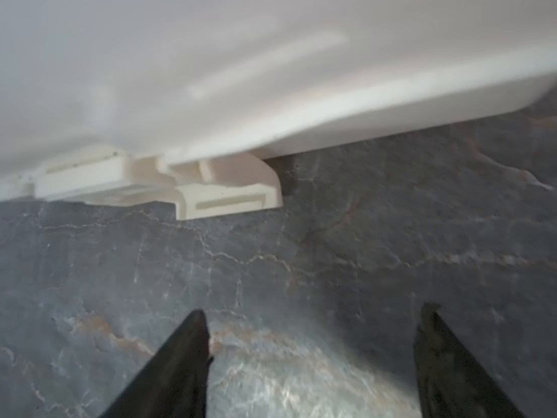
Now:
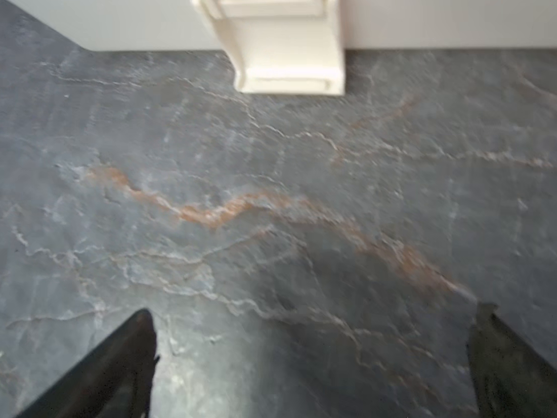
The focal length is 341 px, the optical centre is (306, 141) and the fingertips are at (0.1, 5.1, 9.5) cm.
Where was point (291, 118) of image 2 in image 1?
[242, 240]
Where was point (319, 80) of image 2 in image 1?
[255, 196]
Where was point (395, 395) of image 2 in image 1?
out of view
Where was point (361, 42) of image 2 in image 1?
[286, 150]
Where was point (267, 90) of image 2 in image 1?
[209, 215]
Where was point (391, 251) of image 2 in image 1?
[362, 385]
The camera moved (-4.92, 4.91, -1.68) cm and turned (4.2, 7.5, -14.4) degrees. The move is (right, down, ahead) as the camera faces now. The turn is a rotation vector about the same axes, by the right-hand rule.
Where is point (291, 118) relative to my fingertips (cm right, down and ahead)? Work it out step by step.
Same point in image 1: (242, 240)
Lens distortion: small
With the camera's turn undone = (242, 240) rotated by (-4.2, -7.5, 14.4) degrees = (165, 246)
Parallax in y = 246 - 118 = 128 px
Pixels from centre = 246 - 141 = 105 px
Depth = (focal length * move down - pixels from centre * move ahead) / parallax = (341 * 4.91 - 105 * (-1.68)) / 128 = (1674.31 - (-176.4)) / 128 = 1850.71 / 128 = 14.5 cm
Right of the camera = (x - centre x) * depth / focal length = (291 - 306) * 14.5 / 341 = -0.6 cm
Down from the camera = (y - centre y) * depth / focal length = (118 - 141) * 14.5 / 341 = -1.0 cm
Offset = (right, down, depth) - fingertips = (-0.6, -1.0, 14.5) - (0.1, 5.1, 9.5) = (-0.7, -6.1, 5.0) cm
Would the fingertips close on that exact spot? no
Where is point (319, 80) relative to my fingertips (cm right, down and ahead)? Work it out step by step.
Same point in image 1: (255, 196)
Lens distortion: small
With the camera's turn undone = (255, 196) rotated by (-4.2, -7.5, 14.4) degrees = (192, 203)
Parallax in x = 192 - 319 = -127 px
Pixels from centre = 192 - 306 = -114 px
Depth = (focal length * move right - pixels from centre * move ahead) / parallax = (341 * (-4.92) - (-114) * (-1.68)) / (-127) = (-1677.72 - 191.52) / (-127) = -1869.24 / (-127) = 14.7 cm
Right of the camera: about 0.6 cm
Down from the camera: about -2.4 cm
Offset = (right, down, depth) - fingertips = (0.6, -2.4, 14.7) - (0.1, 5.1, 9.5) = (0.5, -7.5, 5.2) cm
Would the fingertips close on that exact spot? no
